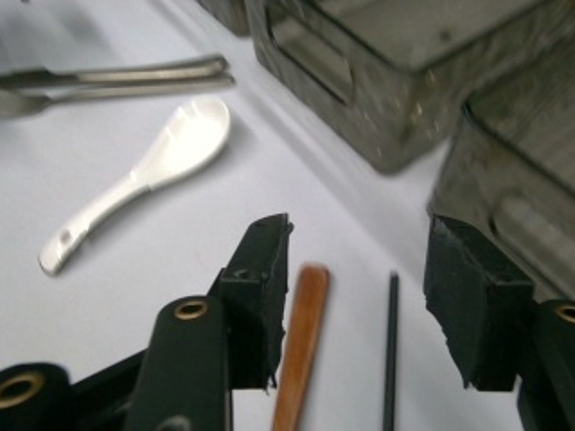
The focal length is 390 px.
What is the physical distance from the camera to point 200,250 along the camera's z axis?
0.213 meters

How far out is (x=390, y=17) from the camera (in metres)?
0.308

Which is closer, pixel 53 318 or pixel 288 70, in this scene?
pixel 53 318

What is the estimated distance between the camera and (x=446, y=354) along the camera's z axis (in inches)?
6.72

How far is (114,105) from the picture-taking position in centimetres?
28.3

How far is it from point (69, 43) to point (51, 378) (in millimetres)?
343

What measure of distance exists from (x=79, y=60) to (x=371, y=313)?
29.2 cm

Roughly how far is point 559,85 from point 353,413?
0.674ft

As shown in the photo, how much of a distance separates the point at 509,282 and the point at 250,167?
0.189m

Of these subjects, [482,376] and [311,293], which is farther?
[311,293]

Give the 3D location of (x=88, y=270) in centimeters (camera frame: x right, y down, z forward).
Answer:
(-10.5, 2.9, 21.5)

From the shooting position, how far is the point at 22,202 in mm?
245

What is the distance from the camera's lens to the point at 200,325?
6.6 cm

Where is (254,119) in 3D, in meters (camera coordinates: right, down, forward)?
(-0.021, -0.064, 0.262)

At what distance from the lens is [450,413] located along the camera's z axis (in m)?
0.158

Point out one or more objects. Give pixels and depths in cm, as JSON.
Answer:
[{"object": "wooden spoon", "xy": [302, 351], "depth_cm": 17.4}, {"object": "black chopstick", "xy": [390, 358], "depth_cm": 17.1}]

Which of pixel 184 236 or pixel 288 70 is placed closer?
pixel 184 236

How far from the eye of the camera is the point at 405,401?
0.163 metres
